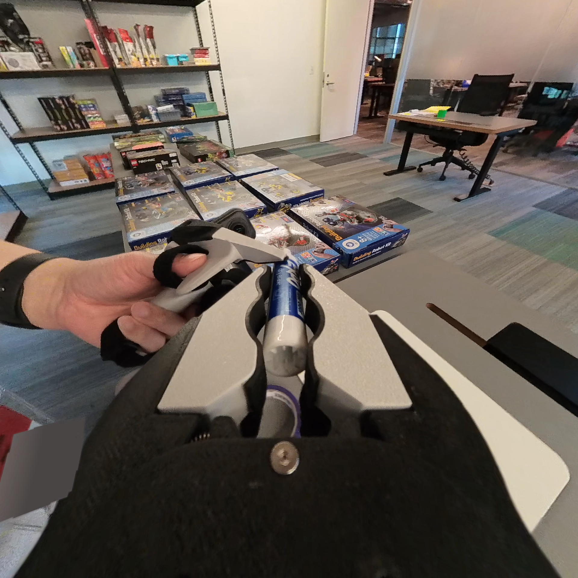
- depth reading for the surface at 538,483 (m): 0.29
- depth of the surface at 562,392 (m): 0.37
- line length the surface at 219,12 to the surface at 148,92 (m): 1.39
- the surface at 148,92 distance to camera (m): 3.30
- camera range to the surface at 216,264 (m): 0.17
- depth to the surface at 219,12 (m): 3.18
